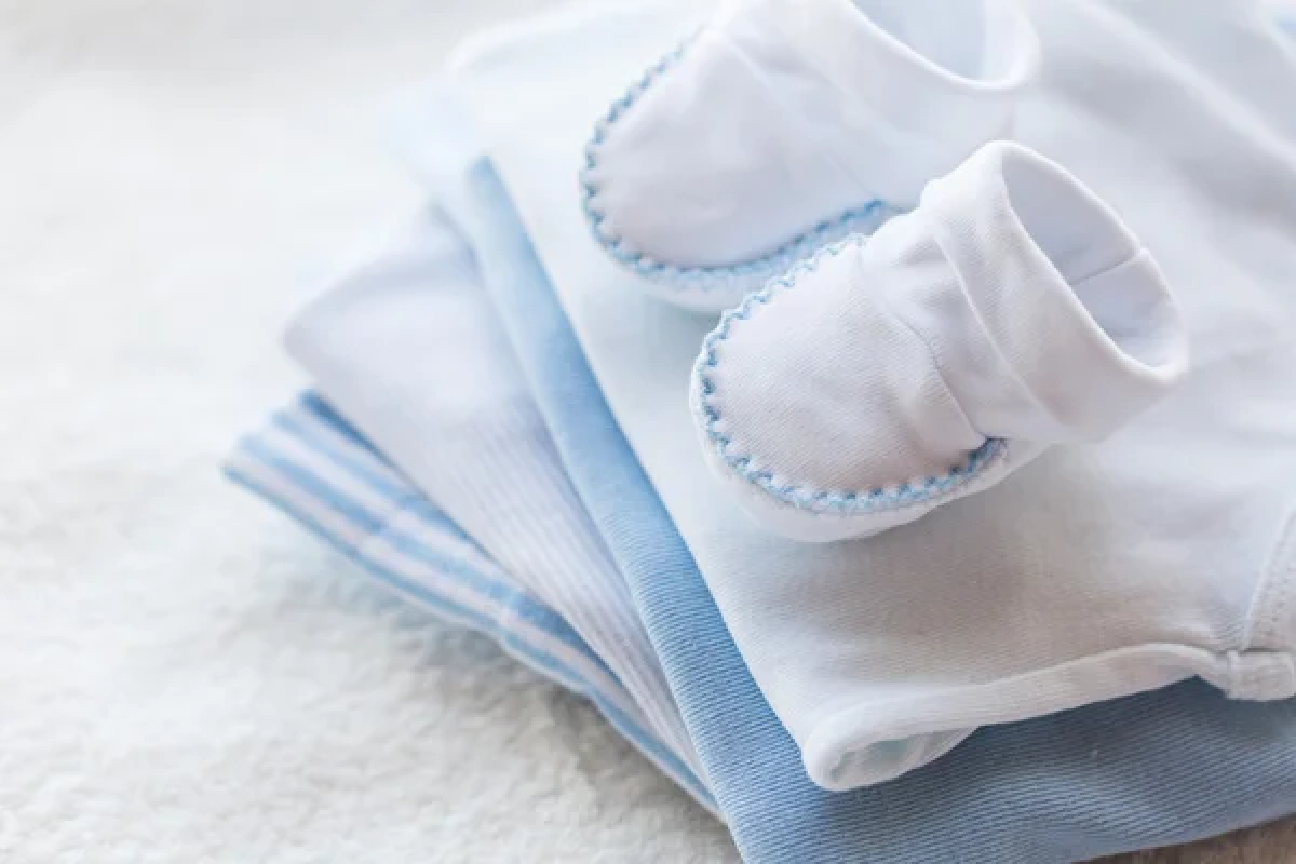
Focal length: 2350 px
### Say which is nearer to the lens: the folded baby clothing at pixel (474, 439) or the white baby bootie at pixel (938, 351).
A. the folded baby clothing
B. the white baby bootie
B

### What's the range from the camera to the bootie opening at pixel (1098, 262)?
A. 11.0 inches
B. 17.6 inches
B

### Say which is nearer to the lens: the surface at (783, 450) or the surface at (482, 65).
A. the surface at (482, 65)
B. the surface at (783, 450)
B

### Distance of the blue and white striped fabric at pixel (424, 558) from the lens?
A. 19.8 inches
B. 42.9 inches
A

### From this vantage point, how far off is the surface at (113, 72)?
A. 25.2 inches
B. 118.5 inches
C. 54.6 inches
A

